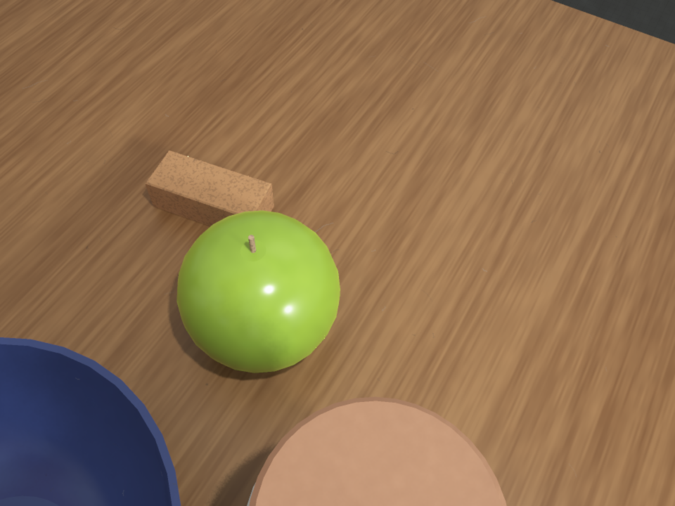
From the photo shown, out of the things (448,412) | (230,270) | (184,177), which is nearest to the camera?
(230,270)

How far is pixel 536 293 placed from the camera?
1.132 feet

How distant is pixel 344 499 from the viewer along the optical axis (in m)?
0.170

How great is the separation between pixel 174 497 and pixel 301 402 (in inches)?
3.72

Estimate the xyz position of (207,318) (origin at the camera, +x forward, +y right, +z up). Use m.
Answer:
(0.269, -0.056, -0.028)

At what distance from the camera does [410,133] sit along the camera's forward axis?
16.06 inches

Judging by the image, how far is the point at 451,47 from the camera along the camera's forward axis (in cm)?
45.5

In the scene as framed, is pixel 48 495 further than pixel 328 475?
Yes

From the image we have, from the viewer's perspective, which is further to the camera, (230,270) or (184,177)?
(184,177)

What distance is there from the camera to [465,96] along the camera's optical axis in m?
0.428

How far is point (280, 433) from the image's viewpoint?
0.299 m

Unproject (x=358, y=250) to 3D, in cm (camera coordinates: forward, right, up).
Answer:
(35.7, 1.2, 0.1)

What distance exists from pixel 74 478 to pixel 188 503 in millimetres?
52

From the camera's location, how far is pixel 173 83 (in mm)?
427

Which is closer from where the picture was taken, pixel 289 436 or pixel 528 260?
pixel 289 436

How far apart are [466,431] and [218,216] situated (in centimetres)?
17.4

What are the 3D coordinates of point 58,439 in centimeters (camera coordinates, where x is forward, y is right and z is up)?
(27.9, -12.5, -8.3)

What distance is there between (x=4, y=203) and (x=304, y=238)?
20.2 cm

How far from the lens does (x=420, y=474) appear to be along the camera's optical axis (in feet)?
0.572

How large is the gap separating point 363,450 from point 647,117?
1.148 ft

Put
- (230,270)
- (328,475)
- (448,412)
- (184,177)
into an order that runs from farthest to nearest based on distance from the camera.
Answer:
(184,177), (448,412), (230,270), (328,475)

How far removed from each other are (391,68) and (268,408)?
0.843 feet

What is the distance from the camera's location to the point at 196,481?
0.941ft
